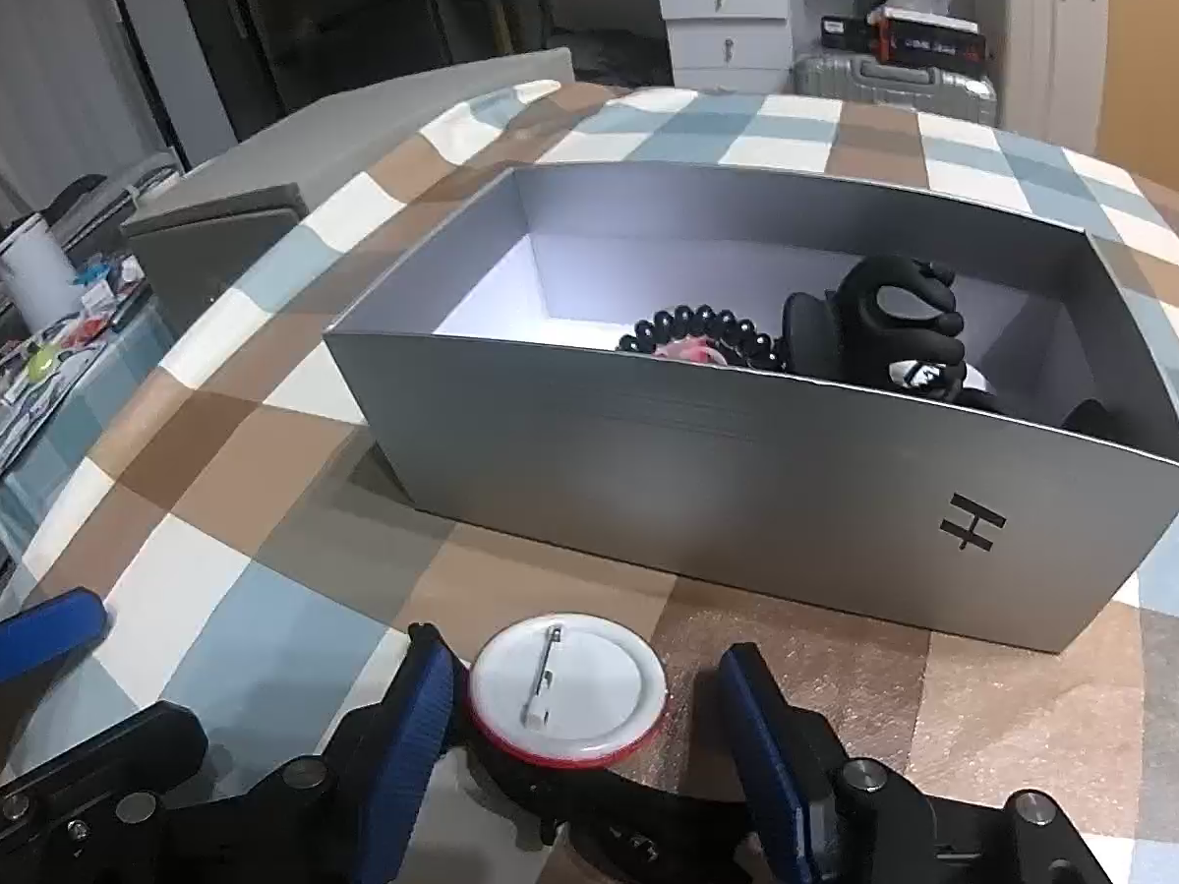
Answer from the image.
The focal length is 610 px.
(1) The badge — how wide is it in reality, in cm? Return JSON.
Solution: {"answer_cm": 4.0}
(2) Depth to the box, please. Use cm. Return JSON.
Solution: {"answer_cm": 10.4}
(3) Need depth of the badge from the camera. Use cm. Return JSON.
Solution: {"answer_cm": 11.7}
